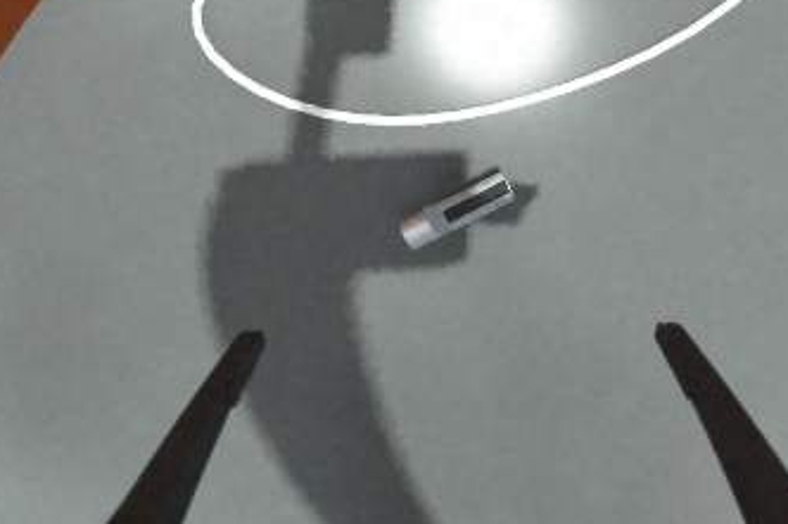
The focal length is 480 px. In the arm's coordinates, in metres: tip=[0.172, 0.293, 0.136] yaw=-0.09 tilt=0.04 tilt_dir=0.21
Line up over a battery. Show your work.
Battery: at (456, 209)
Spot straight below the gripper: (446, 182)
Offset right in the image ≈ 0.004 m
Offset up in the image ≈ -0.008 m
Image right, in the arm's axes = (cos(yaw), sin(yaw)) = (cos(-0.09), sin(-0.09)) = (0.996, -0.090)
Image up, in the arm's axes = (-sin(yaw), cos(yaw)) = (0.090, 0.996)
Move = offset right · image right + offset up · image up = 0.004 · (0.996, -0.090) + (-0.008) · (0.090, 0.996) = (0.003, -0.008) m
Target = tip + move = (0.172, 0.293) + (0.003, -0.008) = (0.175, 0.285) m
Distance to move = √(0.003² + (-0.008)²) = 0.009 m
Lined up before the move (within 0.02 m)? 0.009 < 0.02, so yes
